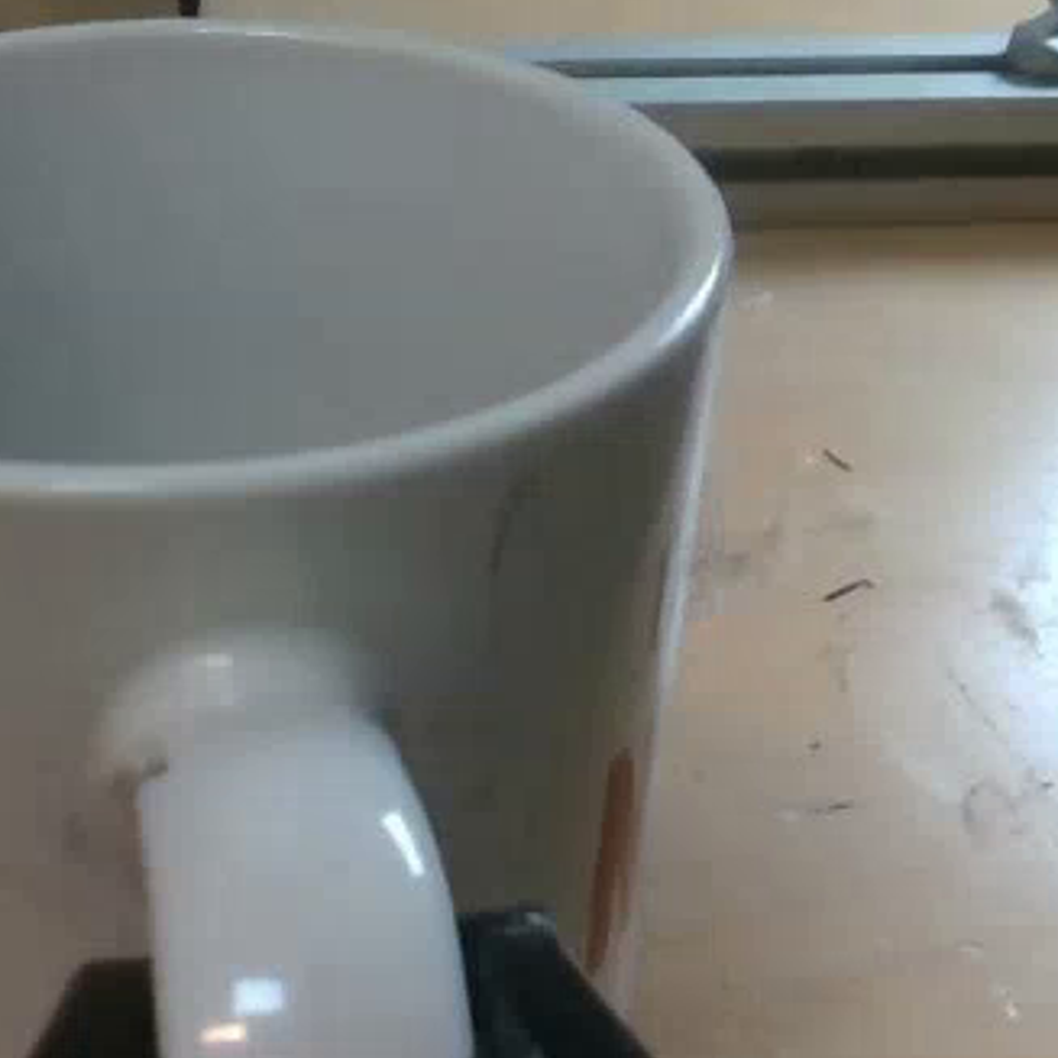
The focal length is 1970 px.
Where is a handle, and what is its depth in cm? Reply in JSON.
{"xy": [315, 1007], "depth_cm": 9.5}
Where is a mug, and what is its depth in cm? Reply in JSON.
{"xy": [163, 422], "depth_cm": 18.1}
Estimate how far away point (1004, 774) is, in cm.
30.8
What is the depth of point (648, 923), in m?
0.29
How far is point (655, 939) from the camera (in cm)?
28.4
